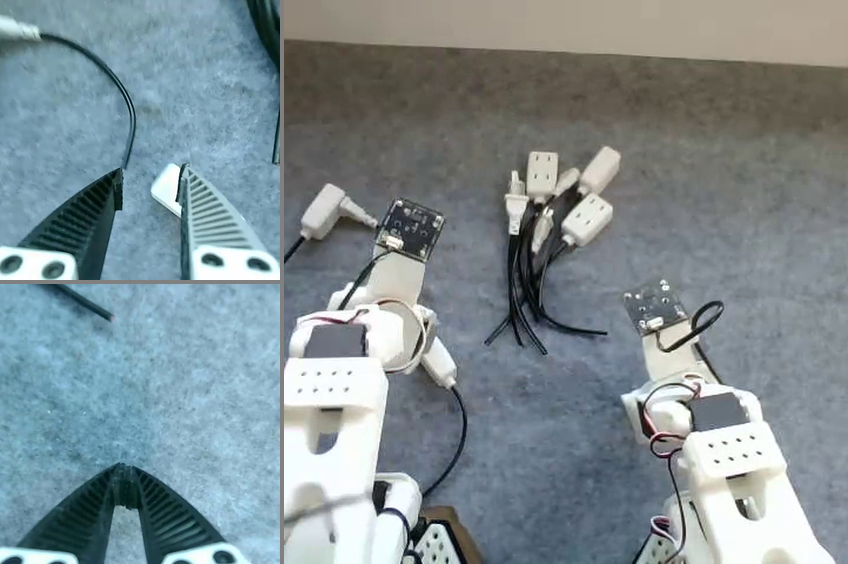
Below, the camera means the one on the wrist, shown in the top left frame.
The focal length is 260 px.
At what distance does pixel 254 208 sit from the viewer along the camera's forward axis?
15.7cm

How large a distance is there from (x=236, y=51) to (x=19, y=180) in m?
0.166

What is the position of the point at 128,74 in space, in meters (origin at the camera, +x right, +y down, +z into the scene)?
(-0.008, -0.043, 0.174)

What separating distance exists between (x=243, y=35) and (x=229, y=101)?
4.2cm

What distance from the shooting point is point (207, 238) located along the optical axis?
85 mm

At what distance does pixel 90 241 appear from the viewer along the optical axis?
0.087 meters

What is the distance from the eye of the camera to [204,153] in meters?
0.163

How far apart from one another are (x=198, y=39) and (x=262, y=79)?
4.6cm

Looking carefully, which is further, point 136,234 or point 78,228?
point 136,234

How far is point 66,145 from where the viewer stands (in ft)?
0.582

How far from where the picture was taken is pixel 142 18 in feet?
0.575

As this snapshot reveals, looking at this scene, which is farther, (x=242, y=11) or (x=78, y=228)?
(x=242, y=11)

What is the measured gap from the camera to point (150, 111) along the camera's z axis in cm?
17.0

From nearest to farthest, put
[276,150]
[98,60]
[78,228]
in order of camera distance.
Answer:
[78,228], [276,150], [98,60]

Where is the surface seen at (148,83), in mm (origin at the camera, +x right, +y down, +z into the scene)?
(5, -37, 171)

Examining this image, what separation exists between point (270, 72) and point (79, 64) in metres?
0.122

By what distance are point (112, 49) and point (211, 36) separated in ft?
0.210

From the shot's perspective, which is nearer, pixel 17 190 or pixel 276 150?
pixel 276 150

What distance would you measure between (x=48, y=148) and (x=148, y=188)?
73 mm

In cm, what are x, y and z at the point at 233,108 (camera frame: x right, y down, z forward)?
(5.6, -1.9, 16.2)

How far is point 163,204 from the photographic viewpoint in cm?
16.3

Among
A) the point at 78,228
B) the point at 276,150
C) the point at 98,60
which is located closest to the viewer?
the point at 78,228

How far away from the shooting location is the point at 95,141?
0.174 metres
